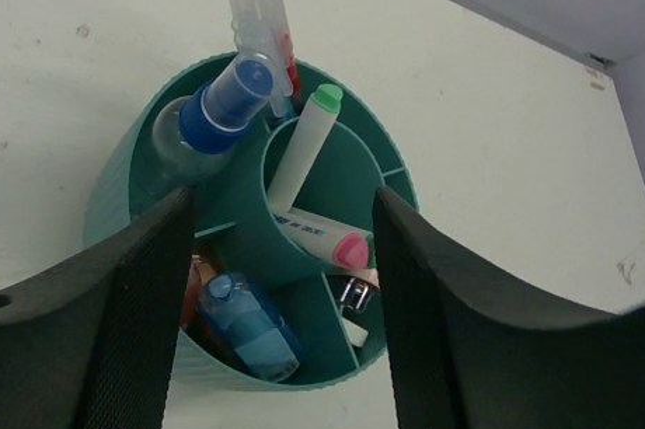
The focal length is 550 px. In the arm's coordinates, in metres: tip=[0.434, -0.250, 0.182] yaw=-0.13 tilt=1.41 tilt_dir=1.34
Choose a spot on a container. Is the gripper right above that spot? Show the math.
Container: at (358, 161)
Going straight down, the gripper lands at: (199, 278)
Error right in the image ~ 0.063 m
Error up in the image ~ 0.059 m
Image right, in the arm's axes = (cos(yaw), sin(yaw)) = (cos(-0.13), sin(-0.13)) = (0.992, -0.130)
Image up, in the arm's axes = (-sin(yaw), cos(yaw)) = (0.130, 0.992)
Move = error right * image right + error up * image up = 0.063 * (0.992, -0.130) + 0.059 * (0.130, 0.992) = (0.070, 0.050) m
Goal = tip + move = (0.434, -0.250) + (0.070, 0.050) = (0.504, -0.200) m
Length of the move = sqrt(0.070**2 + 0.050**2) = 0.086 m
Lined up (within 0.02 m)? 0.086 >= 0.02, so no
